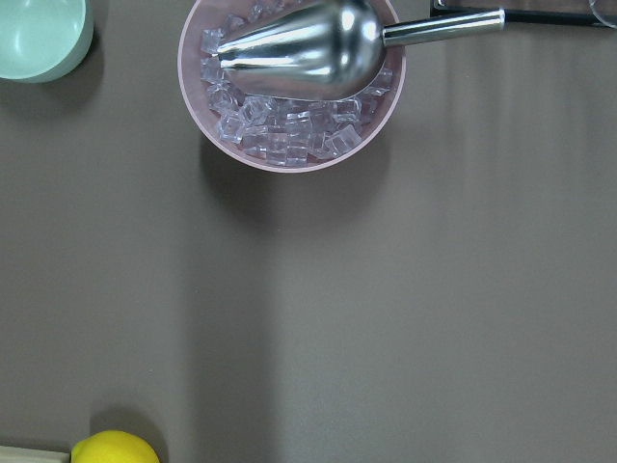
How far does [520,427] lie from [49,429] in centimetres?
49.0

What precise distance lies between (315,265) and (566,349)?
0.889 ft

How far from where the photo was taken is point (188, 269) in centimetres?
47.4

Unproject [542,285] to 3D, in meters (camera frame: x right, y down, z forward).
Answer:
(0.240, 0.058, 0.461)

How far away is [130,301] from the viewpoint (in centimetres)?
47.4

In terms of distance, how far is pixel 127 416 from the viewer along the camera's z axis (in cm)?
46.8

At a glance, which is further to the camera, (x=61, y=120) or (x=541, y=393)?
(x=61, y=120)

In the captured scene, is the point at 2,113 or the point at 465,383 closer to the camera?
the point at 465,383

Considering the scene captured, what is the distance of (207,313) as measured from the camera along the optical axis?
0.471m

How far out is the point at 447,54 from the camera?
1.566ft

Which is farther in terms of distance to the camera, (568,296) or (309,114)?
(568,296)

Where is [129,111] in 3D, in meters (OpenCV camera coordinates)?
(-0.196, -0.129, 0.486)

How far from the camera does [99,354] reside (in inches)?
18.59

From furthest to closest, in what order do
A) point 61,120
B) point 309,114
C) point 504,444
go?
point 61,120
point 504,444
point 309,114

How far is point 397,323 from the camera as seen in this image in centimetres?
46.3

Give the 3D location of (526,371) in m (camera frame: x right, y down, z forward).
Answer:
(0.222, 0.145, 0.456)

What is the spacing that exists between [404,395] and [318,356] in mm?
97

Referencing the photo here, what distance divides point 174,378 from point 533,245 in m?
0.399

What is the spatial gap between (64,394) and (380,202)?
39.2 centimetres

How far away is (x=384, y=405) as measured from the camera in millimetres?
459

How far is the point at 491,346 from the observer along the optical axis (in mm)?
459

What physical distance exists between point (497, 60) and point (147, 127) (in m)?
0.383

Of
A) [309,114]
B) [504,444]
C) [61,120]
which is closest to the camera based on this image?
[309,114]
